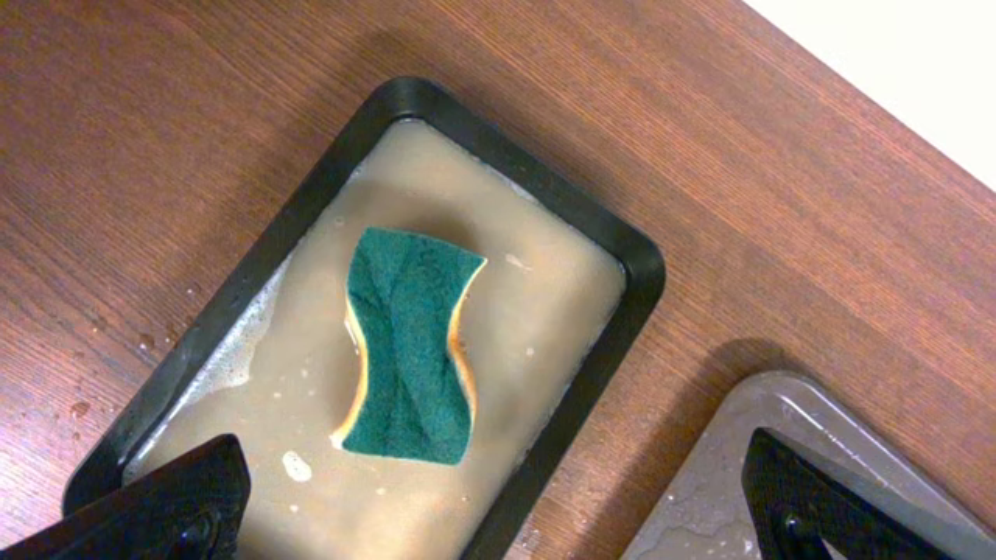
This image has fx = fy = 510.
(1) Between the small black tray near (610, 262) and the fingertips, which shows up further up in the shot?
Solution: The small black tray near (610, 262).
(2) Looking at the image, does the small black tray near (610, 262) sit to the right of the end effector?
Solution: Yes.
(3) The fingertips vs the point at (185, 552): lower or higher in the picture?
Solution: Higher.
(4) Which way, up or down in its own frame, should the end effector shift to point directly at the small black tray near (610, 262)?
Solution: Down.
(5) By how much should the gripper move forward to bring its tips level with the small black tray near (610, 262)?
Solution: 213 millimeters.
